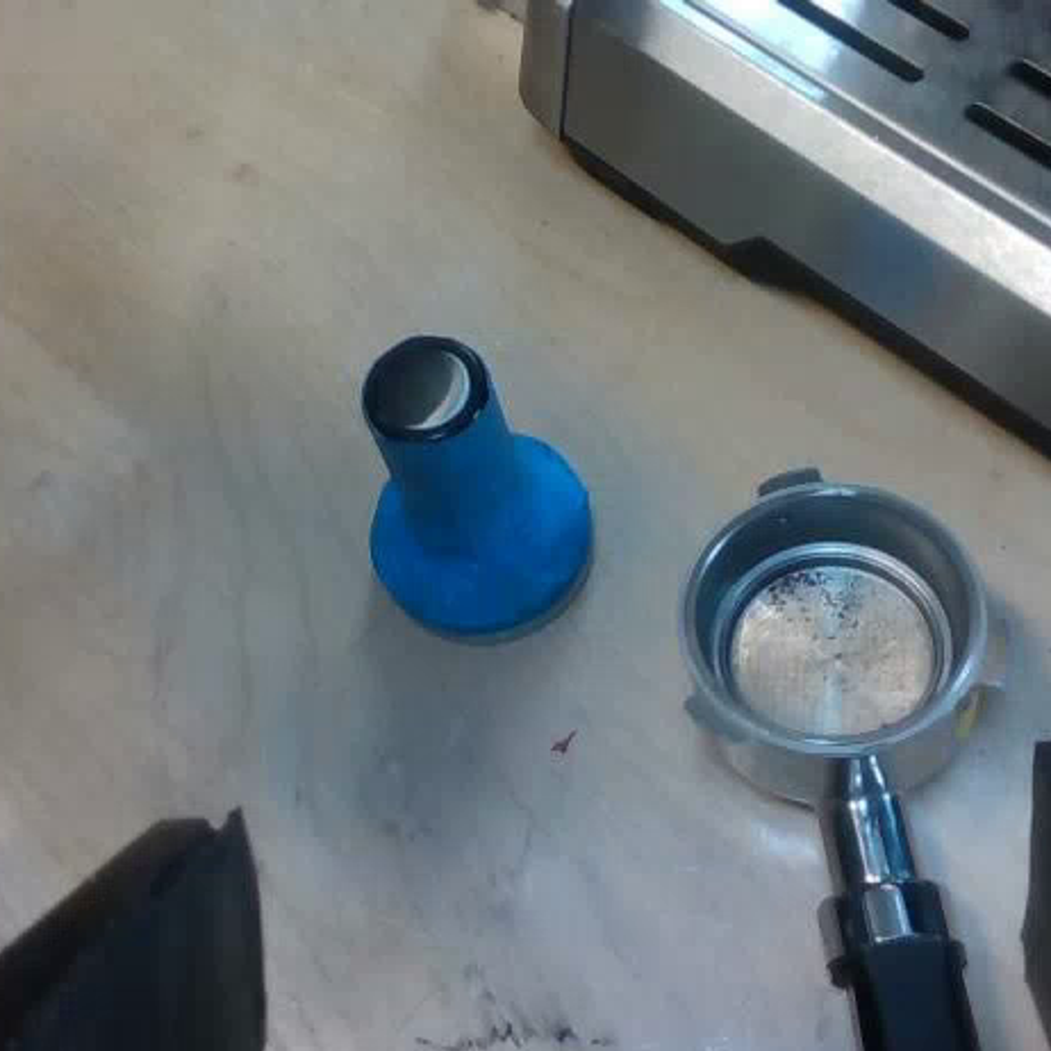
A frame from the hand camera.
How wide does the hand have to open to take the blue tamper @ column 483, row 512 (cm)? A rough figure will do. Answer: 4 cm
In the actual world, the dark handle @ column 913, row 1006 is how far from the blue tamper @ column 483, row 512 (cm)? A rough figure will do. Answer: 13 cm
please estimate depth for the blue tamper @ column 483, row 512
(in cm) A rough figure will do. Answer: 29 cm
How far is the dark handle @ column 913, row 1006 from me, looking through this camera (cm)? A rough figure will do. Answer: 25 cm
